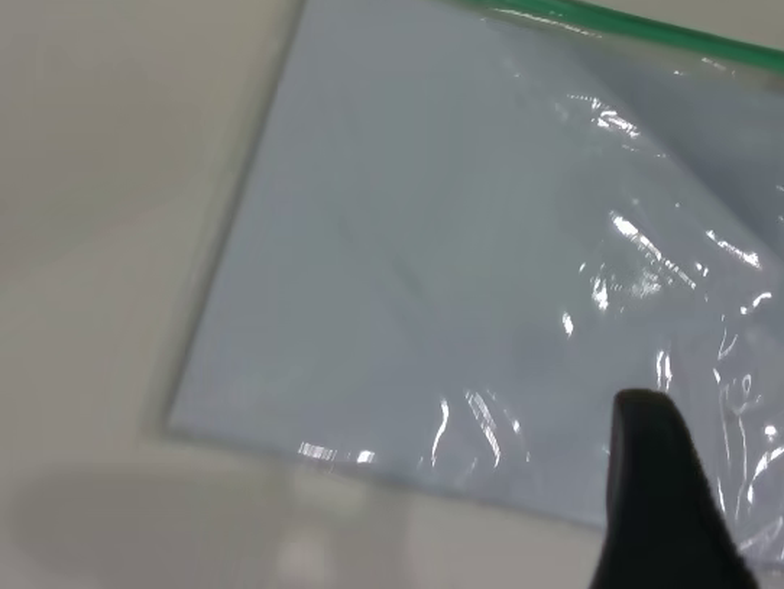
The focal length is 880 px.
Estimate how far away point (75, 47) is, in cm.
37.3
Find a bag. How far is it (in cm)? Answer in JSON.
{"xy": [479, 243], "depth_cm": 38.9}
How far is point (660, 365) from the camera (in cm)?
39.4
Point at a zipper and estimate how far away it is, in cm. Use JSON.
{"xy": [580, 7], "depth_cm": 42.1}
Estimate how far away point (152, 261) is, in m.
0.357
